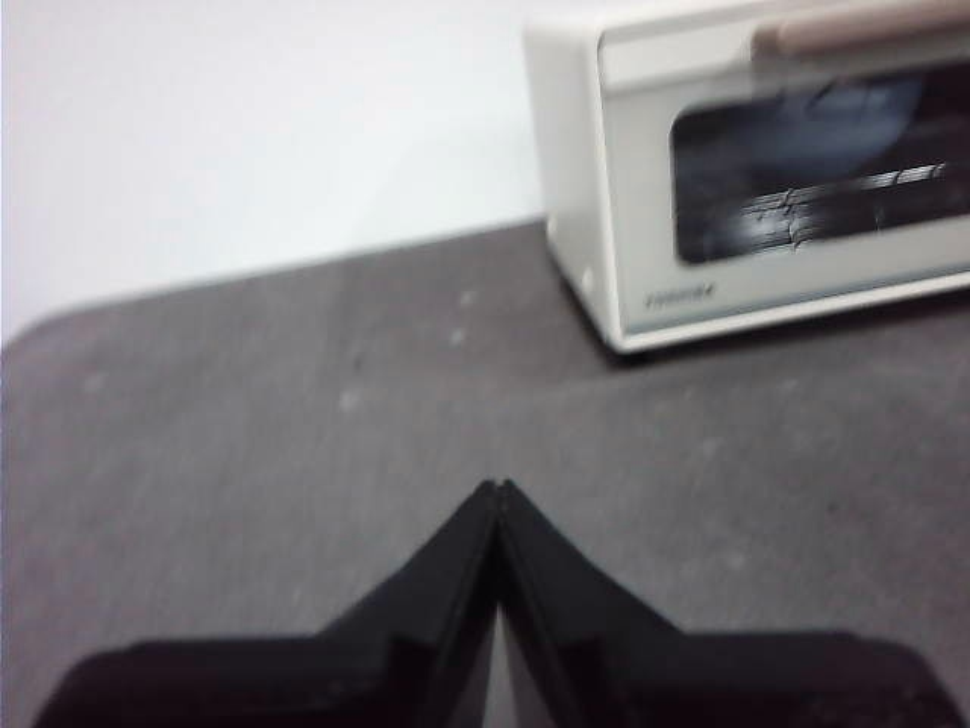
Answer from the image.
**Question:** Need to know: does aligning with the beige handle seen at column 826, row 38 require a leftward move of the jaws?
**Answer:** no

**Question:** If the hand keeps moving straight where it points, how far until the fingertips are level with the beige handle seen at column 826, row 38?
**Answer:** Approximately 10 in.

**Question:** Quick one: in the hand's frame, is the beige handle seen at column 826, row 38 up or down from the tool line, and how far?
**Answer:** 4 in up.

